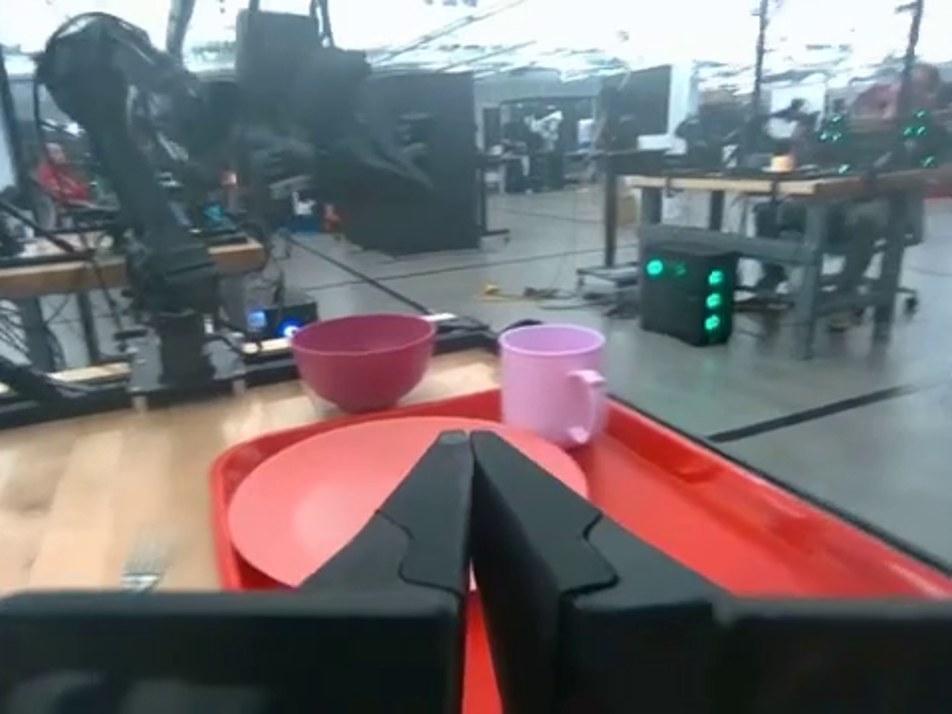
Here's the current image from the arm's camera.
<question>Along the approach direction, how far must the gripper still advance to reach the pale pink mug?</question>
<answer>0.376 metres.</answer>
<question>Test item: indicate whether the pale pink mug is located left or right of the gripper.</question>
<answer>Right.</answer>
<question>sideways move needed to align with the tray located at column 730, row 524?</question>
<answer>0.201 metres right.</answer>
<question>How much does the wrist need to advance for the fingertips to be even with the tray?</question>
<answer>0.258 metres.</answer>
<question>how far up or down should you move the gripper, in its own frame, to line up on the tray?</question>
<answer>0.197 metres down.</answer>
